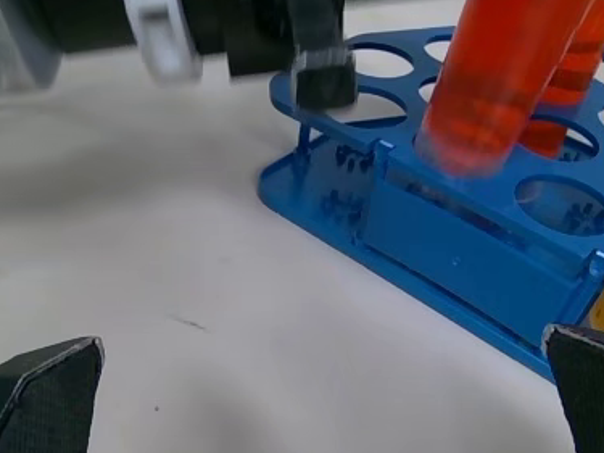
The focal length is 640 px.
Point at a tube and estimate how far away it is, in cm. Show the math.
Pixel: (496, 55)
Endpoints: (460, 16), (555, 68)
Size in pixels = sqrt((555 - 460)^2 + (68 - 16)^2) = 108 px
Physical size ≈ 2.9 cm
Distance = focal length * physical size / size in pixels = 640 * 2.9 / 108 = 17.2 cm
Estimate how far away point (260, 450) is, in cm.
16.3
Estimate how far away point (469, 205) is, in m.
0.178
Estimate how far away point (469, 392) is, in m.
0.185
